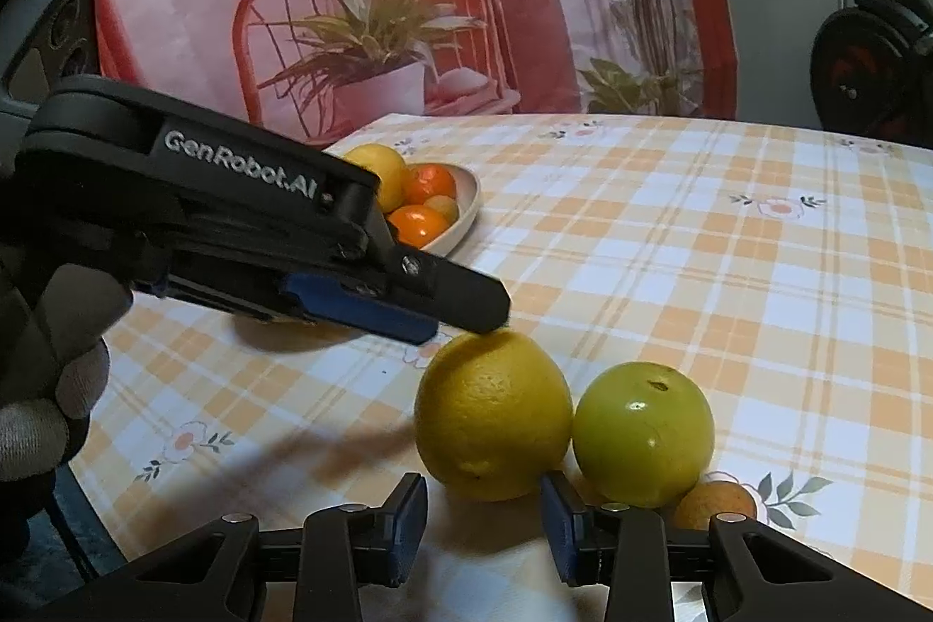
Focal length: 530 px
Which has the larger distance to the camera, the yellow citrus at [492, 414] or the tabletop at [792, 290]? The tabletop, by depth.
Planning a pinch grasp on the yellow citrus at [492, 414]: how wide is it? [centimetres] Best guess: 4.8 centimetres.
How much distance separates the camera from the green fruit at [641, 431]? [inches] Roughly 5.9 inches.
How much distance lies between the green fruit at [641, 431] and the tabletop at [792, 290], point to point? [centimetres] Around 15.1 centimetres, point to point.
